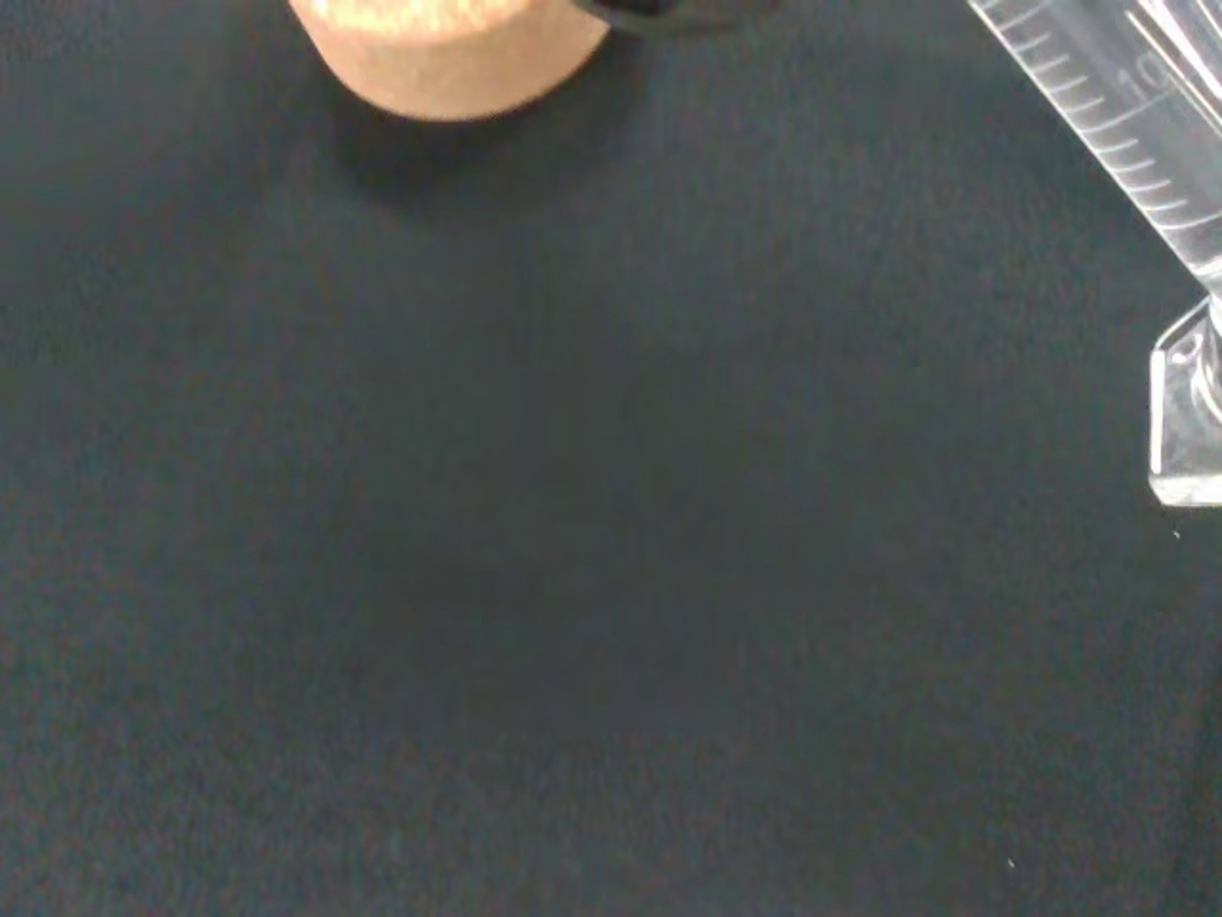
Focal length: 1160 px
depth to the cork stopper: 25.5 cm
